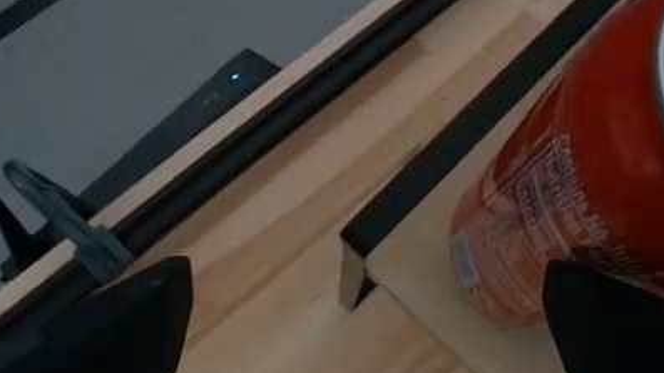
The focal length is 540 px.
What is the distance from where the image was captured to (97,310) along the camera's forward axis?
0.259ft

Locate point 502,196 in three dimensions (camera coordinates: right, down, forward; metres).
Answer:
(0.041, 0.002, 0.130)

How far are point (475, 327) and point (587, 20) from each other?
116mm

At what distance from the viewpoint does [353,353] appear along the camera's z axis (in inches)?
12.78

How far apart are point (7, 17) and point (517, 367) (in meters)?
1.630

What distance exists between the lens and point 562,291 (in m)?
0.102

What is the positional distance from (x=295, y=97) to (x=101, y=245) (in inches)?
6.09

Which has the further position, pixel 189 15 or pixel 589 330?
pixel 189 15

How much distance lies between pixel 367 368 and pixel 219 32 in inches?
48.26

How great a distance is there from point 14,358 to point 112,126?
1355 millimetres

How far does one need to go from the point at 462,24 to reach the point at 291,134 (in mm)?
148

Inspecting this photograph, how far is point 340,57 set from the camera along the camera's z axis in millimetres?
377

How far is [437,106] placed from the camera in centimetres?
37.1

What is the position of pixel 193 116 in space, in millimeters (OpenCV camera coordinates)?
(-195, -98, 756)

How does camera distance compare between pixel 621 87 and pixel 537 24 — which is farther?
pixel 537 24

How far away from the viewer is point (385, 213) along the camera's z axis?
0.561 ft

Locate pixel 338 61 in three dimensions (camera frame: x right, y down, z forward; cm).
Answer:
(0.4, -8.7, 37.6)

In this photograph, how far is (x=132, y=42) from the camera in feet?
4.562

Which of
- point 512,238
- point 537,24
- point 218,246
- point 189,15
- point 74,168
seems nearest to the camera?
point 512,238

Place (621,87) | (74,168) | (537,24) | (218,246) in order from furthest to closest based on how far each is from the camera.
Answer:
(74,168)
(537,24)
(218,246)
(621,87)

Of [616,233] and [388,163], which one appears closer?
[616,233]

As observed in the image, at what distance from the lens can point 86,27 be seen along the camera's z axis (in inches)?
55.46

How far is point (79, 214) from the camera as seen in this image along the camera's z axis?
1.109 feet
